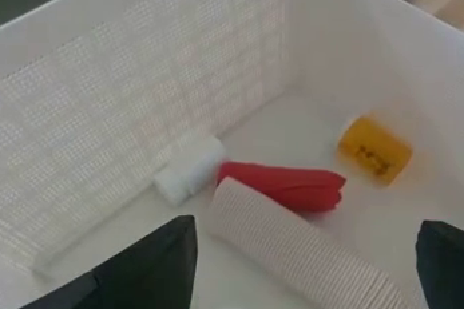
**To centre the tan roll located at column 302, row 269 in a zoomed-in view, which direction should the view window pan, left or right?
A) right
B) left**
A)

**Moving the tan roll located at column 302, row 269 which way, left or right, would make it more off-centre in the picture?
A) left
B) right**
B)

